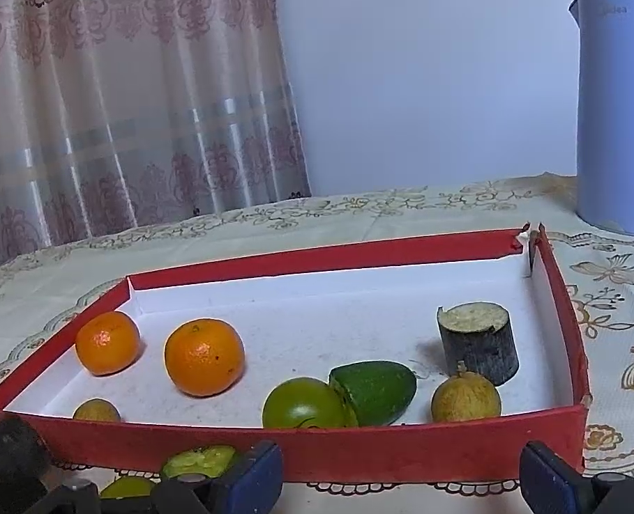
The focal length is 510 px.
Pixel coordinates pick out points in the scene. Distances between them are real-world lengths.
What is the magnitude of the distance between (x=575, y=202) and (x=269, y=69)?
1.08 metres

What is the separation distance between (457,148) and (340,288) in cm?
88.2

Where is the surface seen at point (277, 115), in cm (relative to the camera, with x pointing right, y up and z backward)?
(-11.4, 38.8, -140.2)

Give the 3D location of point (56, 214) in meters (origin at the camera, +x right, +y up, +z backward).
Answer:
(-0.549, 0.103, -1.001)

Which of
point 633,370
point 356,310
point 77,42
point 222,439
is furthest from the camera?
point 77,42

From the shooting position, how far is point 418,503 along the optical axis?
17.4 centimetres

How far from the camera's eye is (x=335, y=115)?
51.91 inches

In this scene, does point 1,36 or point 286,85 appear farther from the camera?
point 286,85

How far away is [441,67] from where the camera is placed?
3.608 feet

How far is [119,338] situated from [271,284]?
116mm

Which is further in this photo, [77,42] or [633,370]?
[77,42]

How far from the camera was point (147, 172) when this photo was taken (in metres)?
1.11

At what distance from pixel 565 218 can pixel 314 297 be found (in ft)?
0.84

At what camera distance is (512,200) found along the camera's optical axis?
0.53m

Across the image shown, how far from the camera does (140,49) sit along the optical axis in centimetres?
106.6

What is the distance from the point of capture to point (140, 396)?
28.8cm

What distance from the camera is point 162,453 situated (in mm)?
208

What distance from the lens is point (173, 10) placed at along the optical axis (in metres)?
1.17

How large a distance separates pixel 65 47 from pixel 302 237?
2.734 feet

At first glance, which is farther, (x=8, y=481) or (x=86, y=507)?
(x=8, y=481)

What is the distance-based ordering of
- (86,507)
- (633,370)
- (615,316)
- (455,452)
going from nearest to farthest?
(86,507) < (455,452) < (633,370) < (615,316)

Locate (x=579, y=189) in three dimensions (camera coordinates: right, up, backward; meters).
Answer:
(0.244, 0.070, -0.446)

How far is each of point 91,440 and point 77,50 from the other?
1012 mm
